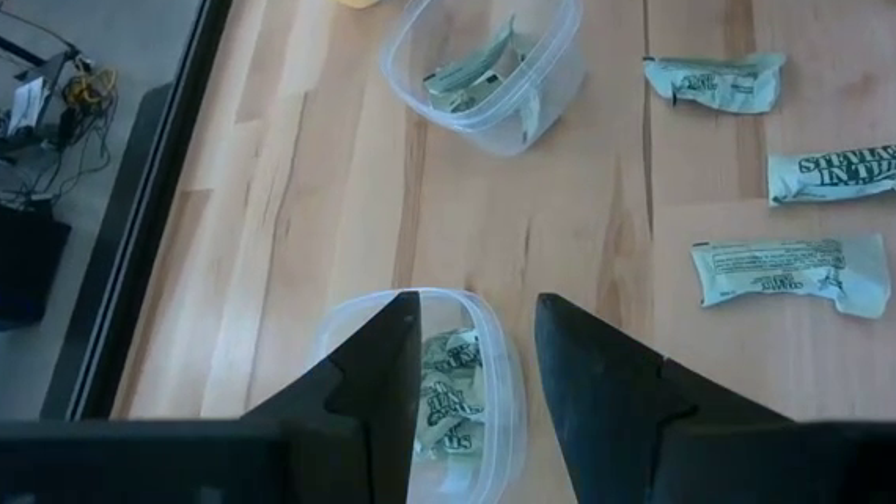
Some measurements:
To measure how far the pale green-and-white paper wrapper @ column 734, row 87 is from the gripper, holding the tape's zero end at the pale green-and-white paper wrapper, which way would the tape run as seen from the camera, right or left?
A. left
B. right

A

Would nudging the camera leftward bring the pale green-and-white paper wrapper closer to the middle of the view?
A. yes
B. no

B

A person stands in front of the camera, facing it. Which of their hands, right or left, is nearer to the green-and-white packet @ column 832, row 269?
A. left
B. right

A

